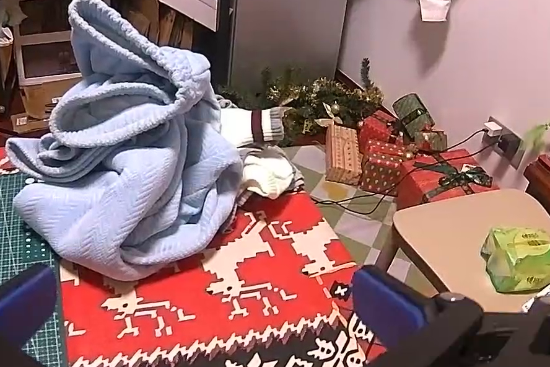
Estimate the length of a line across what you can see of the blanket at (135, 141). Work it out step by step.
True size ~ 27.8 cm
Opposite edges: (79, 265), (178, 49)
Size in the image = sqrt((178 - 79)**2 + (265 - 49)**2) = 238 px
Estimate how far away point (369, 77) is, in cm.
186.6
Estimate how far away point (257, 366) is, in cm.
43.9
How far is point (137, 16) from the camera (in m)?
1.861
